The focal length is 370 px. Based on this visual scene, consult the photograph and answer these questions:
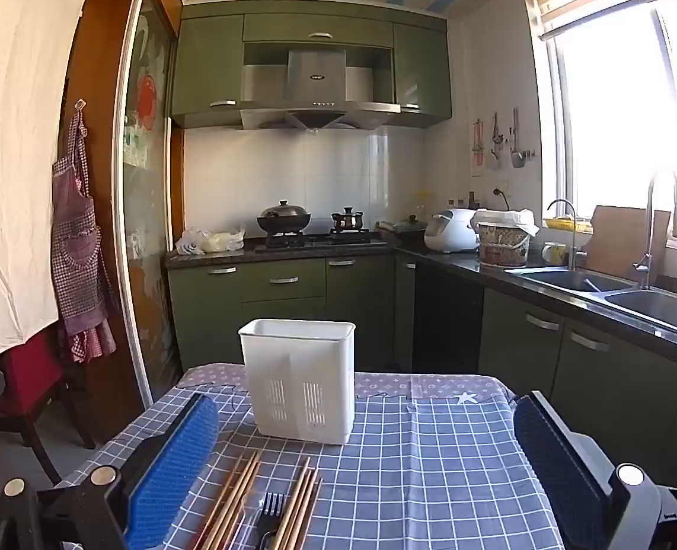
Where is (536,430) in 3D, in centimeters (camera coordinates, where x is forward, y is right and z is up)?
(8.6, 5.6, -4.4)

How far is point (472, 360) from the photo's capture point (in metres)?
1.310

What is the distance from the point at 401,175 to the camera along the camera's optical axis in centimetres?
256.3

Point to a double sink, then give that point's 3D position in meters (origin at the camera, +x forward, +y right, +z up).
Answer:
(632, 293), at (0.857, 0.900, -0.040)

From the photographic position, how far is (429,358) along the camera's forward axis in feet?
5.606

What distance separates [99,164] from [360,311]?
156.5cm

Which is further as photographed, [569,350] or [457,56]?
[457,56]

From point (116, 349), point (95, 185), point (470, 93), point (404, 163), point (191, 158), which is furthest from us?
point (404, 163)

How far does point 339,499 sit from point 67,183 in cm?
146.8

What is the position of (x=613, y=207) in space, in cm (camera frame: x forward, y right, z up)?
(115.6, 110.2, 29.5)

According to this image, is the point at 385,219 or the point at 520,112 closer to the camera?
the point at 520,112

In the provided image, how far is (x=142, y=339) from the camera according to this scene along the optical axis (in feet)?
4.677

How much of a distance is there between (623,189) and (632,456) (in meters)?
1.159

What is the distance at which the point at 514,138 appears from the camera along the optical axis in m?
1.724

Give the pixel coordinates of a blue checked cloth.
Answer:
(424,530)

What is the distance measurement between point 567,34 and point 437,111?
1018mm

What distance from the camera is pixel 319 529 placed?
307mm

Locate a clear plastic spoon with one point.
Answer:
(235, 544)

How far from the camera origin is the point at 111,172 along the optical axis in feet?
3.858

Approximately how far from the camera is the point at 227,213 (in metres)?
2.355

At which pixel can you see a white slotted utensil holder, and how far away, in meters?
[300,379], 0.444 meters
